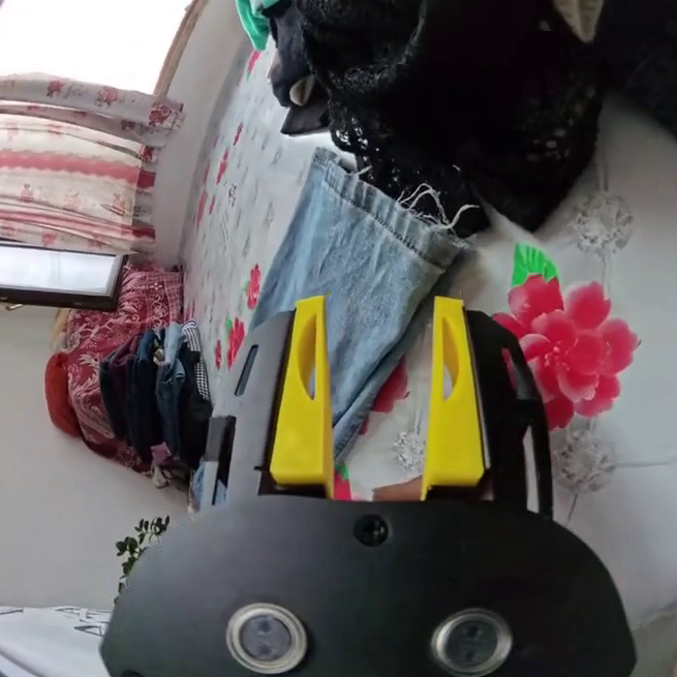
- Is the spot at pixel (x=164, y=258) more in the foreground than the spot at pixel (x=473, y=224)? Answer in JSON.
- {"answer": false}
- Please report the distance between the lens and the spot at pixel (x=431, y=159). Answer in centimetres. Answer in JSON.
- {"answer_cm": 16}
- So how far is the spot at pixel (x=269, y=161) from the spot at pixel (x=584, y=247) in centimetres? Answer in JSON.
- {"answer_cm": 55}
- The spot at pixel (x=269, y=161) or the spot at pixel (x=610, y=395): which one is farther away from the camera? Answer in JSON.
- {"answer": "spot at pixel (x=269, y=161)"}
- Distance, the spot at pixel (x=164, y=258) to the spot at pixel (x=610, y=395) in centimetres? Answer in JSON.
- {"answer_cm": 216}
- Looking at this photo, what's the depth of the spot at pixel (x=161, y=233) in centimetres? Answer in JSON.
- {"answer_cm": 160}
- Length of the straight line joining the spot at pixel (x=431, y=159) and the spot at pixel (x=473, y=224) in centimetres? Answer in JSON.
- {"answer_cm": 6}
